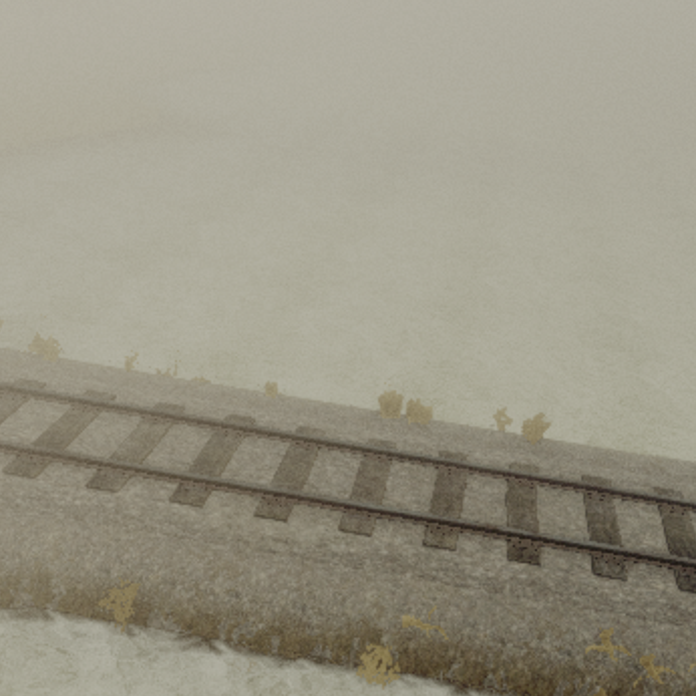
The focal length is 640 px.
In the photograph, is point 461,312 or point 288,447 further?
point 461,312

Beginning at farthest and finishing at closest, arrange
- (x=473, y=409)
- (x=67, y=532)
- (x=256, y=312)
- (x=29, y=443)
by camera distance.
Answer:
(x=256, y=312) > (x=473, y=409) > (x=29, y=443) > (x=67, y=532)

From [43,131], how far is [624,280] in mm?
26392

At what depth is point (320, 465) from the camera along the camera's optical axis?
1201cm

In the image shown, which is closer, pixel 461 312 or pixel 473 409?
pixel 473 409

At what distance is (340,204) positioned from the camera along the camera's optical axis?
2818 cm

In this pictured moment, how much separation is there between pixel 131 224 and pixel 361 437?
49.6 ft

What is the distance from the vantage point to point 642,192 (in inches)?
1349

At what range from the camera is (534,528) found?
10651mm

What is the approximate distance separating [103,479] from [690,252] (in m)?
25.7

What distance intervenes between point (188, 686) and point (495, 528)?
16.9ft

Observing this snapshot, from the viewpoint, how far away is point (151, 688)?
31.3 ft

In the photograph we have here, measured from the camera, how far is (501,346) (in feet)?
61.9

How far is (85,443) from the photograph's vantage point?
1235 cm

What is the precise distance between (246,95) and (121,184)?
68.4ft

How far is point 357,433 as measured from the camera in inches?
507

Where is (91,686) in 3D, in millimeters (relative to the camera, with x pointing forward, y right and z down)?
(9621, -3548, 4833)

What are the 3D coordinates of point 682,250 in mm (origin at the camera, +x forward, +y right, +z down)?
(27092, 15070, -4387)

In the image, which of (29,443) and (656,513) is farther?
(29,443)

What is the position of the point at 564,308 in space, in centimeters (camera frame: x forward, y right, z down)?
(2144, 755, -135)

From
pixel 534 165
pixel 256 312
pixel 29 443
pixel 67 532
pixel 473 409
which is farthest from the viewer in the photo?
pixel 534 165

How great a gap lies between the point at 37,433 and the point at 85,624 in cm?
394
